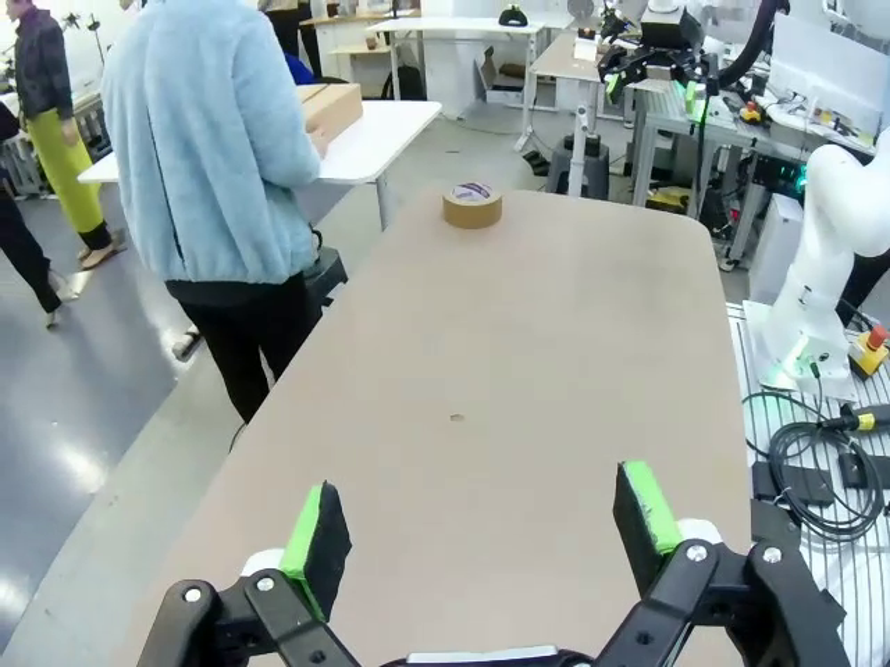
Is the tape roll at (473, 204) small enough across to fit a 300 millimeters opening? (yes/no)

Yes.

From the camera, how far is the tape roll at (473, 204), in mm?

859 millimeters.

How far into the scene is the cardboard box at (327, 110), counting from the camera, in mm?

1242 millimeters.

